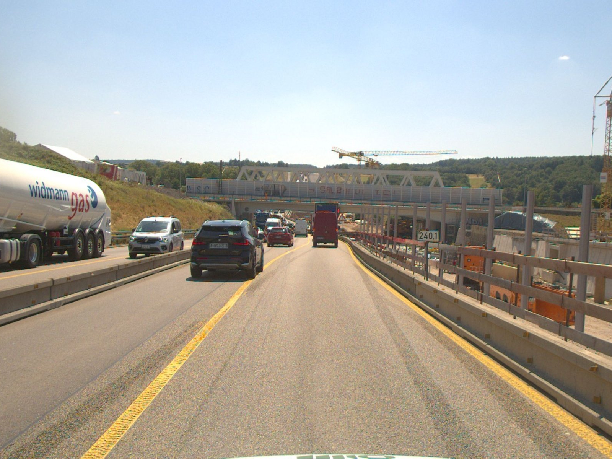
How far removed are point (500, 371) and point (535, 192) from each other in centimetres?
1959

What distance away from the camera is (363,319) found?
1032 cm

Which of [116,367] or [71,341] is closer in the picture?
[116,367]

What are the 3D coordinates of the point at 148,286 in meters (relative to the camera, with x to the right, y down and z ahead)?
(-3.78, 1.31, 14.89)

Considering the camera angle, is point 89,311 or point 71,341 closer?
point 71,341

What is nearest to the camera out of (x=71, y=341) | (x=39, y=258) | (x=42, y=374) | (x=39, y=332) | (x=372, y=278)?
(x=42, y=374)

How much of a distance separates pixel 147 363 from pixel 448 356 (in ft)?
11.5

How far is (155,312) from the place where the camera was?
10.8 m

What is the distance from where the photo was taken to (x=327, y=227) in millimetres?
47017

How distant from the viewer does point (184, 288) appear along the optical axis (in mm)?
14622

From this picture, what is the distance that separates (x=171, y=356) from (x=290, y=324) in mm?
2792

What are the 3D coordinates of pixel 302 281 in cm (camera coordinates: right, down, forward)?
(-10, 137, 1702)

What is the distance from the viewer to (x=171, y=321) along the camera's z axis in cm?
973

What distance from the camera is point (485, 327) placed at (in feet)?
27.4

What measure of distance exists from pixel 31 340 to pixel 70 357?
1300 millimetres

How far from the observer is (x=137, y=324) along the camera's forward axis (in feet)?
30.9

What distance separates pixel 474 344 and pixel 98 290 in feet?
27.4

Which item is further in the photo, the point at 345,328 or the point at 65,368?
the point at 345,328

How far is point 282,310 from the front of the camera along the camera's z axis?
1105cm

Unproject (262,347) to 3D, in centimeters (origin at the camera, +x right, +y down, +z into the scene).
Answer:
(-55, 142, 786)

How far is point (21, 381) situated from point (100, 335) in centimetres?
255

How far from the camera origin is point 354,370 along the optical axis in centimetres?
663

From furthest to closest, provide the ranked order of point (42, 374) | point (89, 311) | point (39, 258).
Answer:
point (39, 258) → point (89, 311) → point (42, 374)
